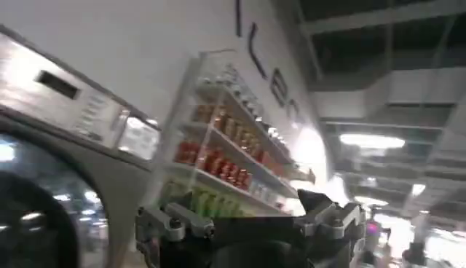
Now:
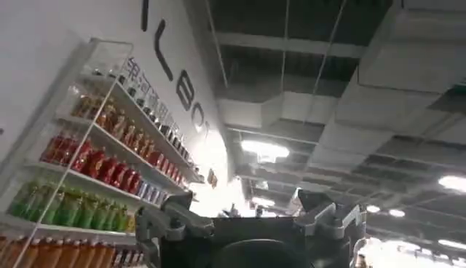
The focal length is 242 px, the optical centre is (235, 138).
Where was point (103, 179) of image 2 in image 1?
[221, 177]
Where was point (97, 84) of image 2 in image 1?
[209, 91]
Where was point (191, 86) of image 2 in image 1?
[284, 83]
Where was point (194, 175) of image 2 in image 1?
[295, 172]
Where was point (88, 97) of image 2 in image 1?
[202, 104]
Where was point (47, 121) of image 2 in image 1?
[175, 128]
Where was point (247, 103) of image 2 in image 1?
[345, 92]
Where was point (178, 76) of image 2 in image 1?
[272, 74]
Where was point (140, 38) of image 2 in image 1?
[236, 45]
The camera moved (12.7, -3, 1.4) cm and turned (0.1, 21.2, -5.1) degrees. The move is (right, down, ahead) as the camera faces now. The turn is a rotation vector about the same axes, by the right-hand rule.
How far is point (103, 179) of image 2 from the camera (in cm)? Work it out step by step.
In image 1: (221, 177)
Lens distortion: small
With the camera's turn undone = (221, 177) rotated by (-0.1, -21.2, 5.1) degrees = (121, 176)
Shift in x = 121 - 103 = 18 px
Pixels from centre = 121 - 235 = -114 px
Depth = (focal length · move right - pixels from centre · move ahead) / shift = (242 · 12.7 - (-114) · 1.4) / 18 = (3073.4 - (-159.6)) / 18 = 3233 / 18 = 179.6 cm
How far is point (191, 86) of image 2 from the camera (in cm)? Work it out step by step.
In image 1: (284, 83)
Lens distortion: small
With the camera's turn undone = (284, 83) rotated by (-0.1, -21.2, 5.1) degrees = (198, 84)
Shift in x = 198 - 191 = 7 px, too small to triangulate
Estimated depth ≈ 383.8 cm
